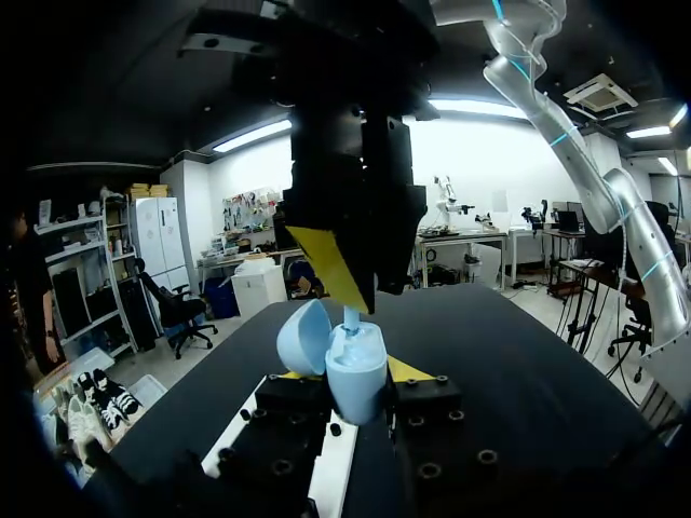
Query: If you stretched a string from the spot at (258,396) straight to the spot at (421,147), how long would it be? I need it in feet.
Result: 11
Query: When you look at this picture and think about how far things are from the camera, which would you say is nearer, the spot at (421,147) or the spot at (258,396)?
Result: spot at (258,396)
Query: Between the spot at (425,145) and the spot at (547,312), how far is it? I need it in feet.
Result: 8
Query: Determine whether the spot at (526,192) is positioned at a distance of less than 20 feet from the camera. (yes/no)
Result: yes
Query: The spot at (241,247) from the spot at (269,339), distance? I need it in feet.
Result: 10
